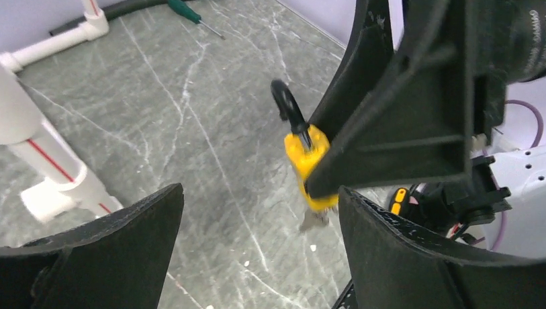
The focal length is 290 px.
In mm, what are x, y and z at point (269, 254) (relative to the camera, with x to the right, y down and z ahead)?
(-5, 151, 438)

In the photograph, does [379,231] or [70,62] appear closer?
[379,231]

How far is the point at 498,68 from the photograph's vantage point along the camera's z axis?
12.9 cm

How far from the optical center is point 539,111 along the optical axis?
565 mm

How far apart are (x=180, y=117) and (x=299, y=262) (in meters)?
0.33

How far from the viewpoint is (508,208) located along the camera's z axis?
0.40 meters

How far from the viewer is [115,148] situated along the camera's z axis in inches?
18.92

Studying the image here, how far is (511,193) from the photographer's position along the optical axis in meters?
0.38

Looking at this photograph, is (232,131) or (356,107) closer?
(356,107)

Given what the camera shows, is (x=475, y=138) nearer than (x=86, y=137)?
Yes

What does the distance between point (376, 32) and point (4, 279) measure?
19.2cm

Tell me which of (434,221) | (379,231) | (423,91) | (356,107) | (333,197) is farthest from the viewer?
(434,221)

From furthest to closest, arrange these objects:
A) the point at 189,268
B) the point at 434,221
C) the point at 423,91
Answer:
the point at 434,221 → the point at 189,268 → the point at 423,91

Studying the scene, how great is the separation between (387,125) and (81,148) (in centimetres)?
49.5

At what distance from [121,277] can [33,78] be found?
1.987ft

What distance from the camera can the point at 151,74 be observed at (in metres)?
0.57

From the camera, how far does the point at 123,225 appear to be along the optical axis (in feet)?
0.30

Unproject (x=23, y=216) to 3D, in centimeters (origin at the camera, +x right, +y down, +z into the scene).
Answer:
(-35.7, 8.9, 40.8)

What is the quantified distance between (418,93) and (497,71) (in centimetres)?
3.5

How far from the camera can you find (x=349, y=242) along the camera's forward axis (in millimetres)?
127

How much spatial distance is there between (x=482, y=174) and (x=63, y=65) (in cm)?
72.6

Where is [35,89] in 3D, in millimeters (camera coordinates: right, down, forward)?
(-423, -116, 509)

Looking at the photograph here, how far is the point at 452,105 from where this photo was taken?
0.13m
